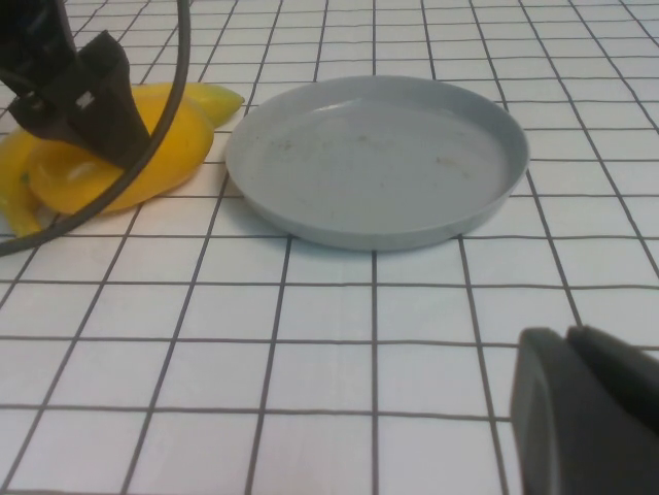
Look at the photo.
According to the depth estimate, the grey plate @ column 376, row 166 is 41.3 centimeters from the camera.
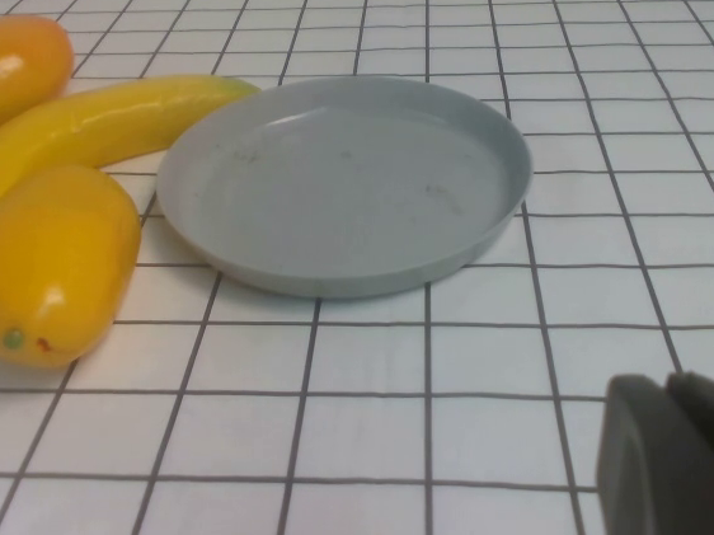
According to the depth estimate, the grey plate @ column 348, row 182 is 41.7 centimeters from the camera.
